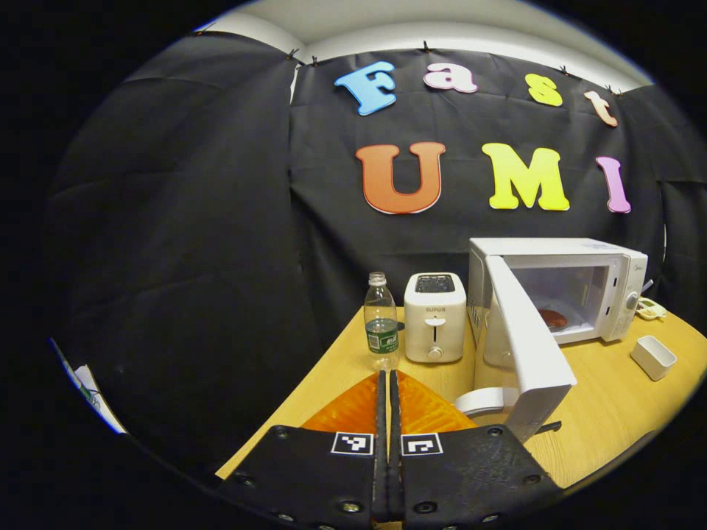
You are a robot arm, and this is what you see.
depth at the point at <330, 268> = 82.4 cm
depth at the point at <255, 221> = 66.2 cm
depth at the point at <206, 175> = 52.3 cm
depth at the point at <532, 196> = 62.0 cm
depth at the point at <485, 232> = 69.1 cm
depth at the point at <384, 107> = 69.1 cm
